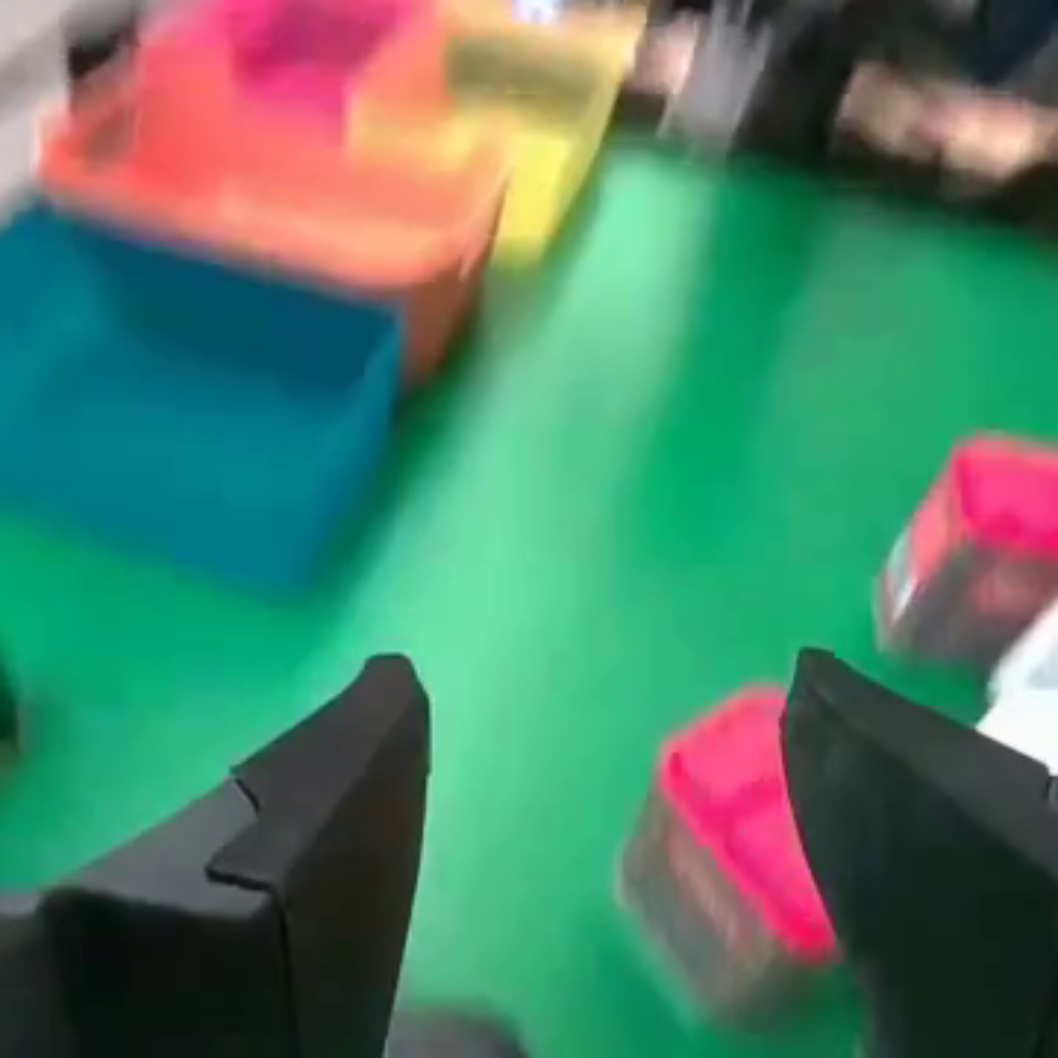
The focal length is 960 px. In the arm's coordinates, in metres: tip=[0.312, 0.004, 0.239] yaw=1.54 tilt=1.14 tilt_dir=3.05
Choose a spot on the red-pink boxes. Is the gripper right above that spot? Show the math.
Red-pink boxes: pixel (1003, 545)
Going straight down, the gripper lands: below the picture
Error right in the picture ~ 0.178 m
Error up in the picture ~ 0.172 m
Picture right, in the arm's axes = (cos(yaw), sin(yaw)) = (cos(1.54), sin(1.54)) = (0.031, 1.000)
Picture up, in the arm's axes = (-sin(yaw), cos(yaw)) = (-1.000, 0.031)
Move = error right * picture right + error up * picture up = 0.178 * (0.031, 1.000) + 0.172 * (-1.000, 0.031) = (-0.166, 0.183) m
New position = tip + move = (0.312, 0.004) + (-0.166, 0.183) = (0.146, 0.187) m
Length of the move = sqrt((-0.166)**2 + 0.183**2) = 0.247 m
Lined up (within 0.02 m)? 0.247 >= 0.02, so no
